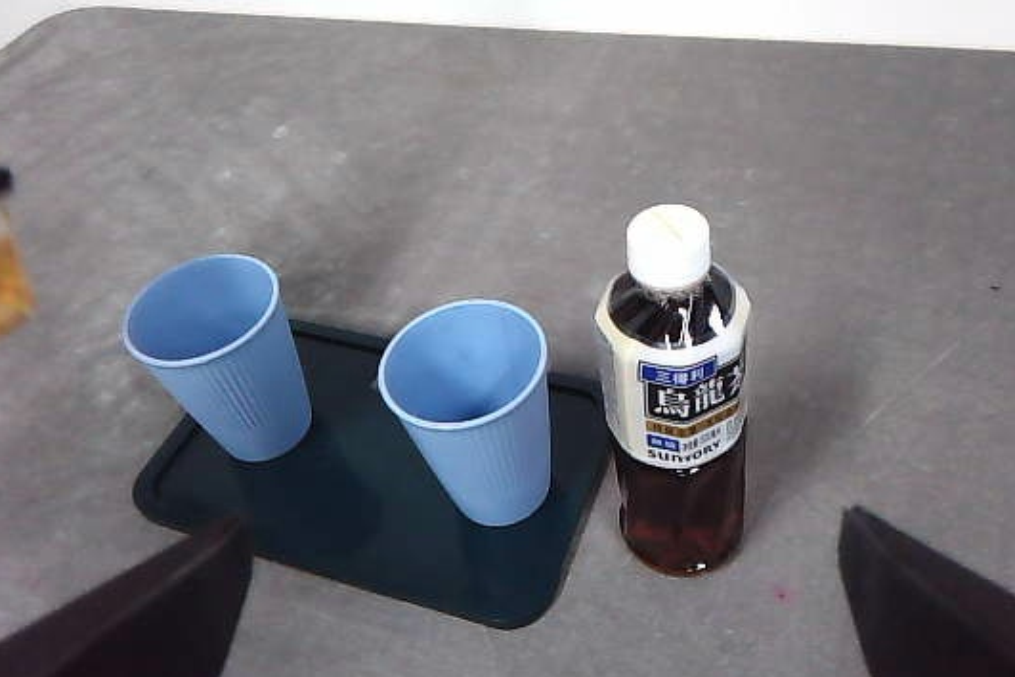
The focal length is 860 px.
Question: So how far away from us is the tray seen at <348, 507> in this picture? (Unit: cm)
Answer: roughly 49.4 centimetres

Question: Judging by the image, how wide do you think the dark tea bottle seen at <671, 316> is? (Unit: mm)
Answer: roughly 56 millimetres

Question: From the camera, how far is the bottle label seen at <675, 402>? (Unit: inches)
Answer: roughly 13.4 inches

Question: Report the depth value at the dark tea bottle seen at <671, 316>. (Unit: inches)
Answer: roughly 12.7 inches

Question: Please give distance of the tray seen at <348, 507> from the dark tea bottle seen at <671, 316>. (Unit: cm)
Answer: roughly 25.7 centimetres

